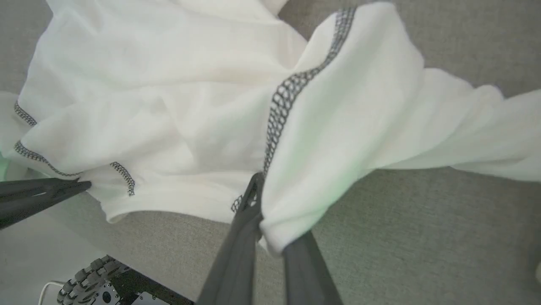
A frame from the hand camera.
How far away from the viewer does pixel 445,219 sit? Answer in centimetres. approximately 12.1 cm
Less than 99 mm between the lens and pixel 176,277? nope
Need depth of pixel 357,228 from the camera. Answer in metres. approximately 0.135 m
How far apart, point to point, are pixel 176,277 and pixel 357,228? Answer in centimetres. approximately 16.0 cm
